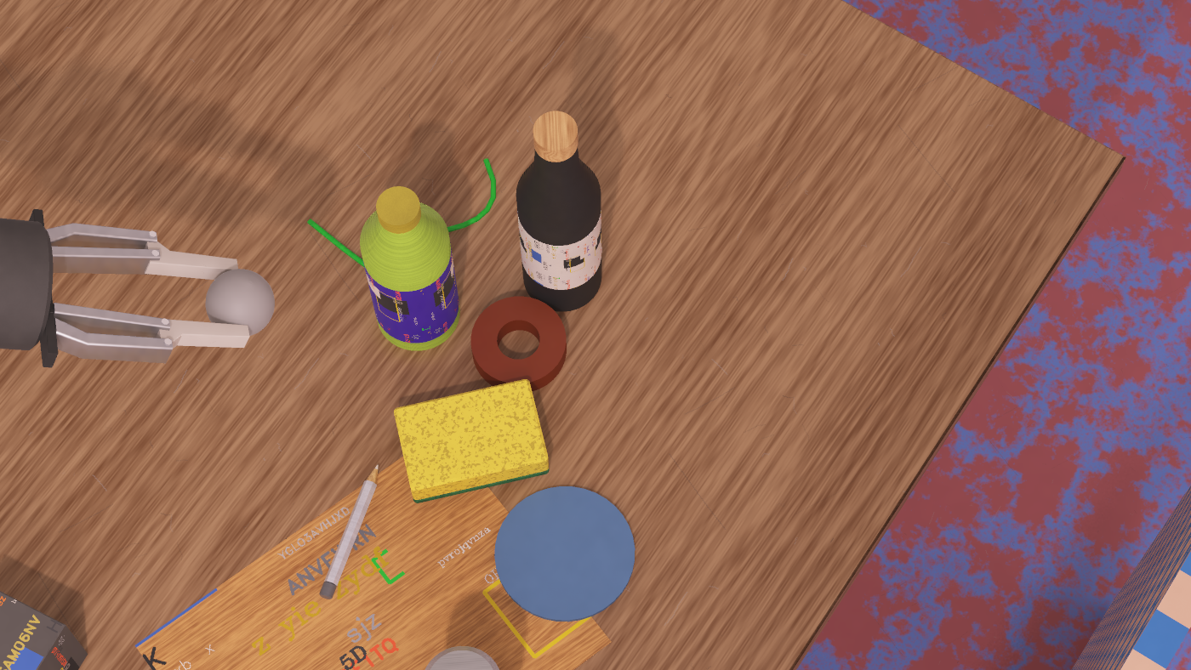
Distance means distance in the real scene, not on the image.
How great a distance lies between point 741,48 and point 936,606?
958mm

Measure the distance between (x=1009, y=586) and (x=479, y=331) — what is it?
3.524 feet

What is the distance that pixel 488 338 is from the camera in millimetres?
1726

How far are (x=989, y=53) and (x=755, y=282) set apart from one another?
121.5cm

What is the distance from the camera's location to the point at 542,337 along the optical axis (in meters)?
1.73

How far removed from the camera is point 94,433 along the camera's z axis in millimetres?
1719

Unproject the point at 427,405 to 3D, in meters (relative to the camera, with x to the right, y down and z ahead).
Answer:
(-0.123, 0.051, 1.692)

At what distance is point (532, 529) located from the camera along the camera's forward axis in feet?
5.52

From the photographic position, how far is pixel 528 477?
1.70 m

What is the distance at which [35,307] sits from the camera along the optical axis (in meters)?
1.35

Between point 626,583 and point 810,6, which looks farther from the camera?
point 810,6

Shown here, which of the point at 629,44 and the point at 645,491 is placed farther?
the point at 629,44

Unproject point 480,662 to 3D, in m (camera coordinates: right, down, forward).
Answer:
(-0.075, 0.213, 1.508)

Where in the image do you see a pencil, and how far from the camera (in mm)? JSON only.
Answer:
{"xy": [349, 536], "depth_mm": 1675}

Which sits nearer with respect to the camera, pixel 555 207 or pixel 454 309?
pixel 555 207

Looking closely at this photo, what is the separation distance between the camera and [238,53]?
1.85 metres

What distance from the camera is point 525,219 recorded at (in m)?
1.64

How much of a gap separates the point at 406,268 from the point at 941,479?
1.18m
